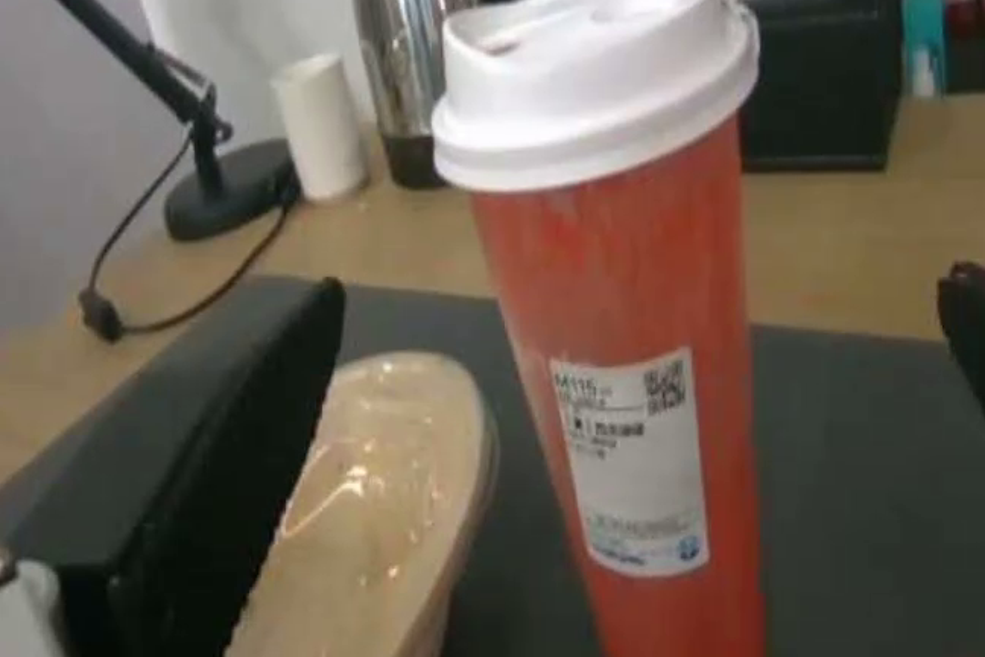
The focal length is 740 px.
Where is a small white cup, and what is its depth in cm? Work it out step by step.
Pixel: (312, 88)
Edge pixels: (288, 137), (358, 118)
Size in pixels = √((358 − 288)² + (137 − 118)²) = 73 px
Actual size ≈ 6.6 cm
Distance from the camera = focal length × actual size / size in pixels = 740 × 6.6 / 73 = 66.9 cm
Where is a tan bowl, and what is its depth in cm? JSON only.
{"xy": [332, 654], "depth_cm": 29.4}
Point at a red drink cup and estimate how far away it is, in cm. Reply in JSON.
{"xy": [595, 92], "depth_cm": 17.0}
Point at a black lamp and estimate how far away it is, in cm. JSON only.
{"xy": [245, 183], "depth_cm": 74.9}
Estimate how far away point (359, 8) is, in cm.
67.2
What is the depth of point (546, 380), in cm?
20.6
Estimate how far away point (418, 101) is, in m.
0.670
